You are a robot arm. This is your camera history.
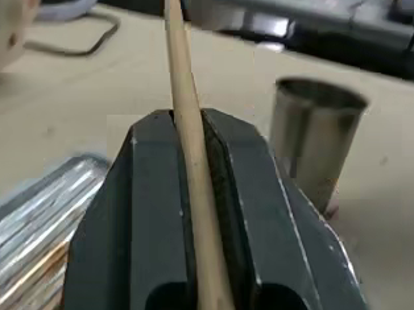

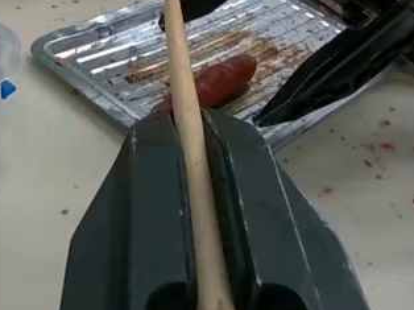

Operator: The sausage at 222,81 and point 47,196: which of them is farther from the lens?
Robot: sausage at 222,81
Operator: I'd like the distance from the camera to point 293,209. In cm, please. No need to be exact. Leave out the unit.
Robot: 7
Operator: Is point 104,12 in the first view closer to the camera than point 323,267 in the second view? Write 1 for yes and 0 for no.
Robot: 0
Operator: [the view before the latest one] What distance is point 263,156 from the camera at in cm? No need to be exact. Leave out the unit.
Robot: 8
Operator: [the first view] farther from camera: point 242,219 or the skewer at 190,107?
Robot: skewer at 190,107
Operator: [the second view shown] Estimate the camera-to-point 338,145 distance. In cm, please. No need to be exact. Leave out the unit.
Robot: 28
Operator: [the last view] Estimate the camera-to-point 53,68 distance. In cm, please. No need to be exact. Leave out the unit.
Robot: 27
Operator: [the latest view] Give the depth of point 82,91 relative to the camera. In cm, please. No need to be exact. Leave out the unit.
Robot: 26
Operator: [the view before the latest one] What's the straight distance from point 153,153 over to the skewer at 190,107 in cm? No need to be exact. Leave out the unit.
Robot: 2
